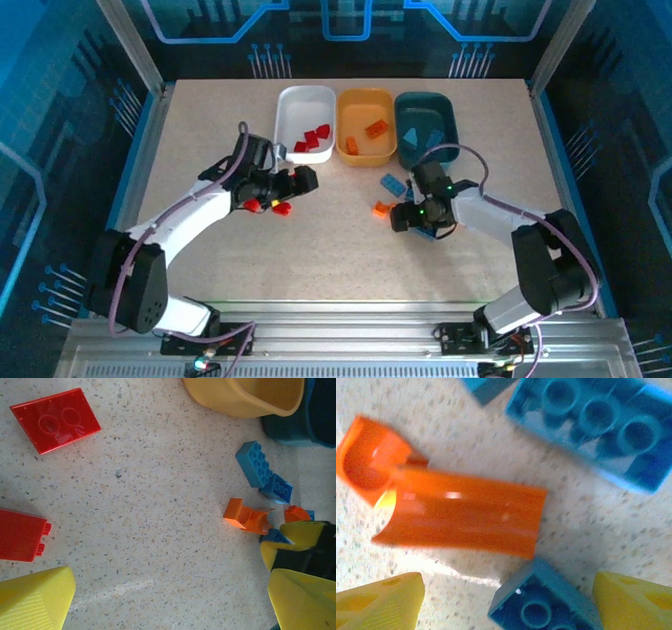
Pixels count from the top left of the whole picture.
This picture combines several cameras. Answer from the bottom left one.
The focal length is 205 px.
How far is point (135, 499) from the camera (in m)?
0.204
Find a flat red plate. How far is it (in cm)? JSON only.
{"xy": [55, 420], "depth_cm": 13.9}
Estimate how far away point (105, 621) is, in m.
0.194
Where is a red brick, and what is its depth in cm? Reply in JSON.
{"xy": [21, 535], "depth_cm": 13.8}
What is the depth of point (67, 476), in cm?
16.7
